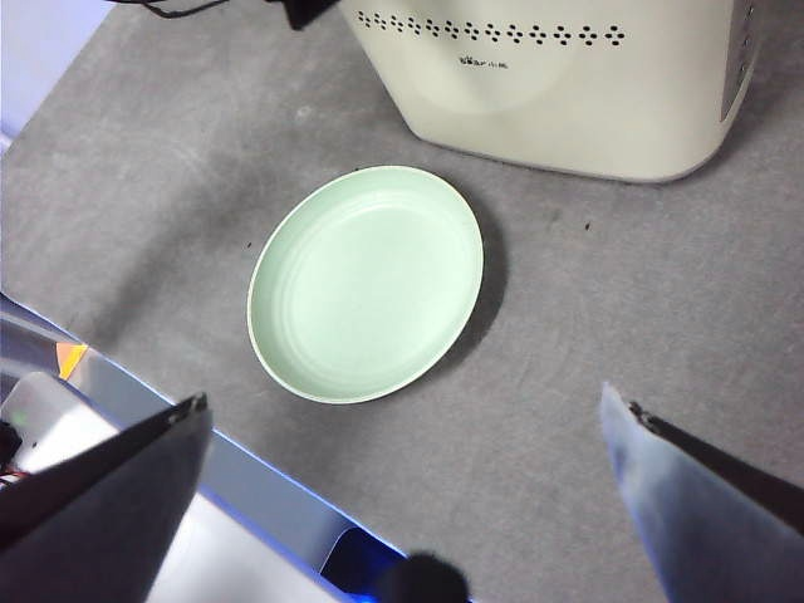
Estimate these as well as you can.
Width across the plate located at x=364, y=288, please. Round it.

about 20 centimeters

In terms of distance to the camera, which is greater: the toaster located at x=607, y=88 or the plate located at x=364, y=288?

the plate

For the log: distance between the plate located at x=364, y=288 and the toaster located at x=607, y=88? Round it.

about 23 centimeters

